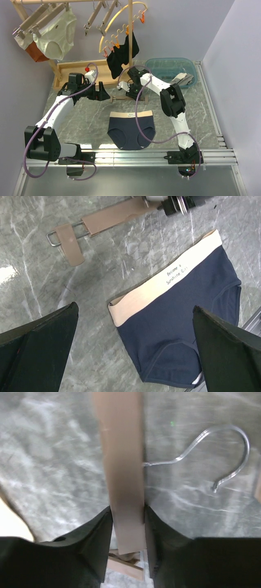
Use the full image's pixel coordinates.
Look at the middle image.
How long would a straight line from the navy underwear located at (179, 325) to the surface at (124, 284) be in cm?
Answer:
13.2cm
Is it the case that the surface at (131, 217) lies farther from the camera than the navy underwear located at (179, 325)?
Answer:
no
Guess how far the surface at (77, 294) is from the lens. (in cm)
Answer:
28.7cm
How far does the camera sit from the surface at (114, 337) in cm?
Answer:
31.5cm
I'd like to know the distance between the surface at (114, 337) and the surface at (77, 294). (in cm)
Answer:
8.7cm
